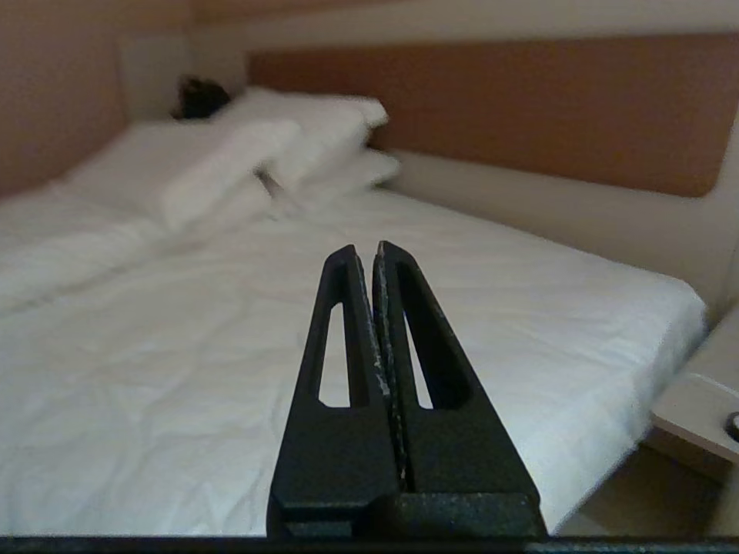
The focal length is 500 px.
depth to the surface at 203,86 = 207 cm
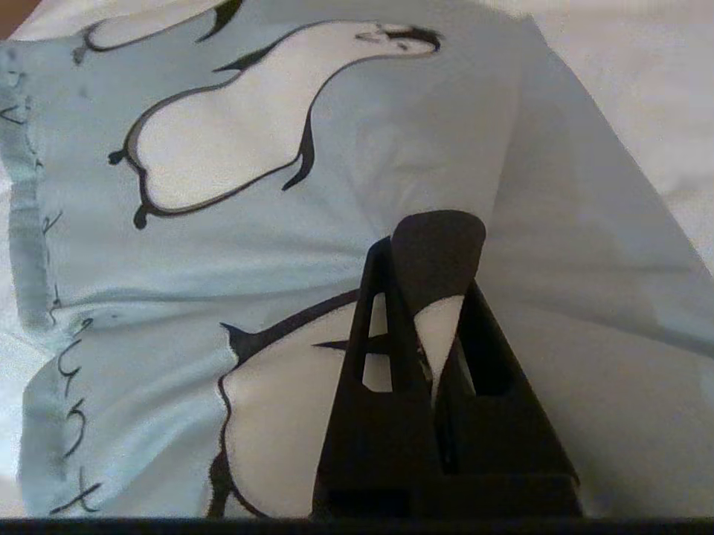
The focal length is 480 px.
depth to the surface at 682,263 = 30 cm
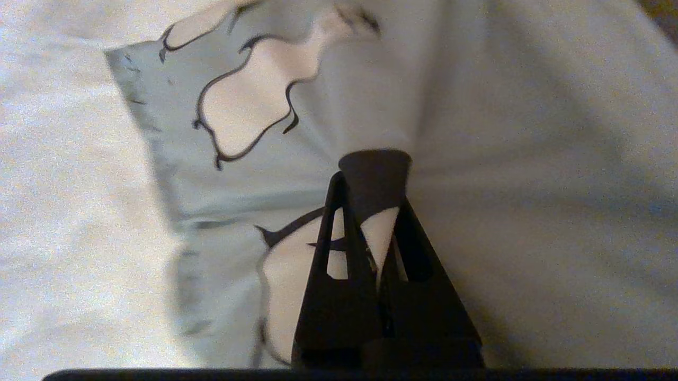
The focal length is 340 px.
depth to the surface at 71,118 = 62 cm
